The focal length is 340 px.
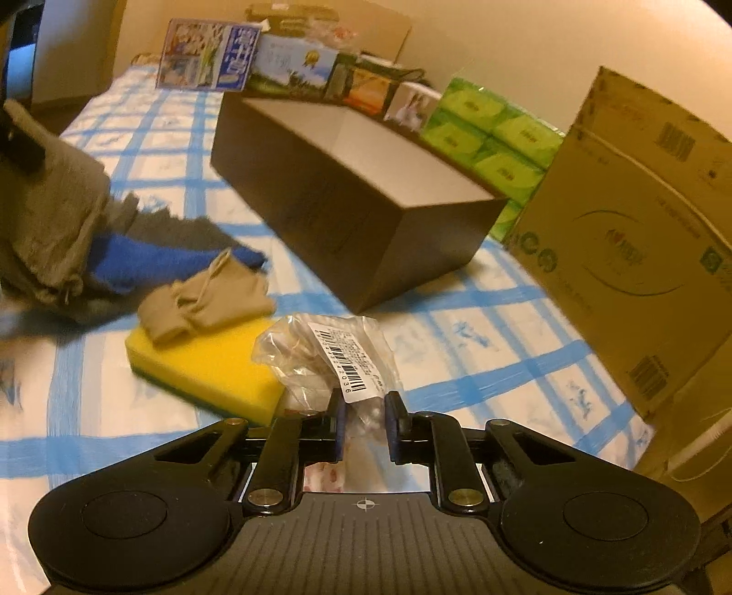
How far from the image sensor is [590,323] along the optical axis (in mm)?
445

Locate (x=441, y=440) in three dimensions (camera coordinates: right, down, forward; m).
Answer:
(0.019, 0.031, 0.080)

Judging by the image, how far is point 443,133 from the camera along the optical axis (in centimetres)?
60.2

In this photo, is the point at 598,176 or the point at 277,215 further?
the point at 598,176

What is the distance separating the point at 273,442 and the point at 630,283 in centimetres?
50.6

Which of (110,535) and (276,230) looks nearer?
(110,535)

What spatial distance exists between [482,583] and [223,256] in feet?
0.802

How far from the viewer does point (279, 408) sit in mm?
198

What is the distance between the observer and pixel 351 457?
21.8 centimetres

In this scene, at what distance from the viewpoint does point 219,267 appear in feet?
0.733

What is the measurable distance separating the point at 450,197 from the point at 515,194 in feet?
0.592

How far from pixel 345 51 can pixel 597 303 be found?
134.4 centimetres

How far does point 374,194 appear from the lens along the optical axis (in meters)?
0.256

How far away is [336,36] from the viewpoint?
3.500ft

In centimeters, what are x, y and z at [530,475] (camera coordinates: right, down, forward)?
(3.5, 3.4, 6.0)

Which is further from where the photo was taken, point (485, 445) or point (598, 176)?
point (598, 176)

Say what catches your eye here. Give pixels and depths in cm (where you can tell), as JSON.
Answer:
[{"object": "yellow sponge", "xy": [206, 361], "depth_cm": 19.5}, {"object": "beige stocking", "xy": [206, 298], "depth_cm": 21.0}, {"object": "clear plastic bag", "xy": [330, 352]}]

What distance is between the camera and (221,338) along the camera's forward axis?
8.28 inches
